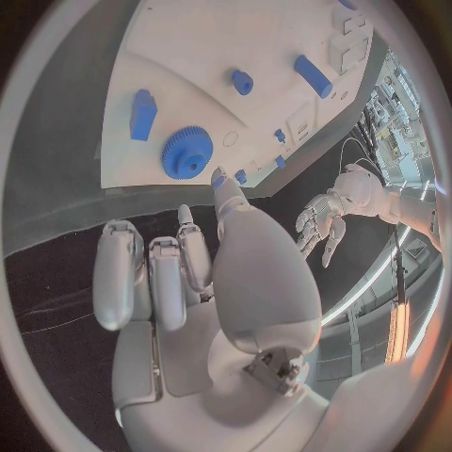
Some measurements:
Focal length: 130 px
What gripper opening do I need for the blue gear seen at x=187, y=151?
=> 56 mm
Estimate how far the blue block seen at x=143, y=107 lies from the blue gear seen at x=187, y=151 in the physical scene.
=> 66 mm
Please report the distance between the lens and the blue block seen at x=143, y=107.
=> 54 mm
